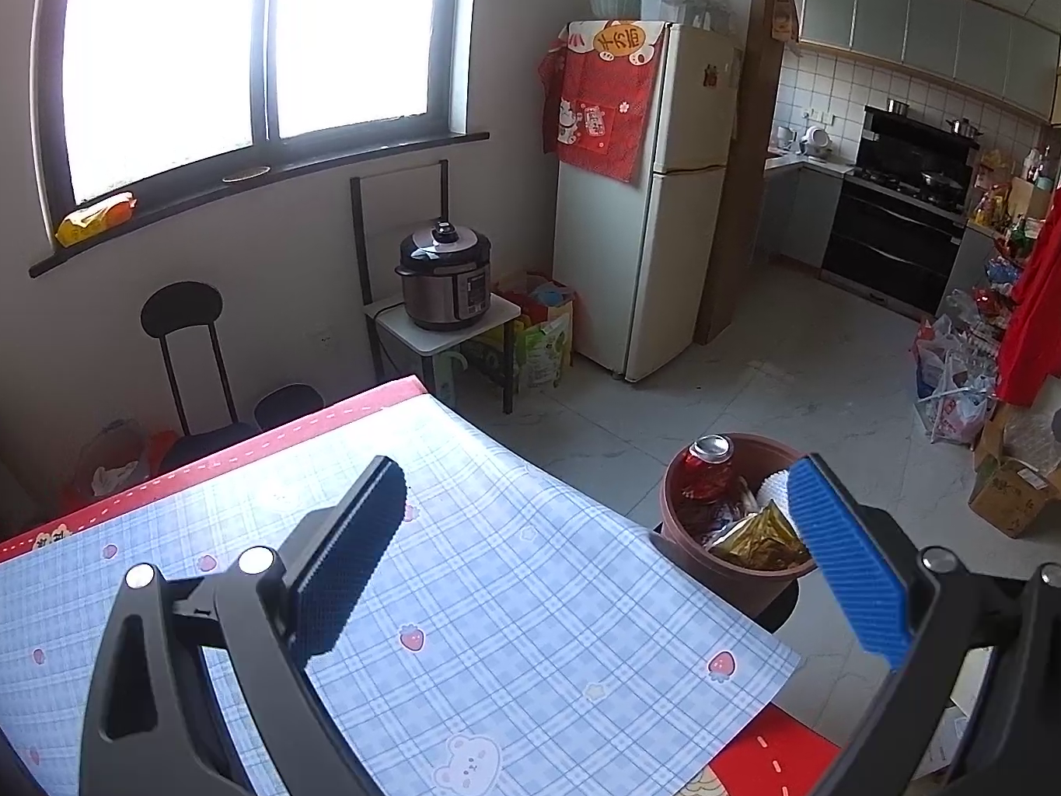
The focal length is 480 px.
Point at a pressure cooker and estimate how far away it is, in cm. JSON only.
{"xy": [444, 259], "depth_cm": 125.0}
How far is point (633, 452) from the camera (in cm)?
162.1
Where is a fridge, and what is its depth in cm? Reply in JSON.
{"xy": [629, 245], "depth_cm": 168.6}
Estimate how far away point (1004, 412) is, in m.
1.429
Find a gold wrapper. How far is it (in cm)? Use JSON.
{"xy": [763, 540], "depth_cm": 52.9}
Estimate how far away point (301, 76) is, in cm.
111.3
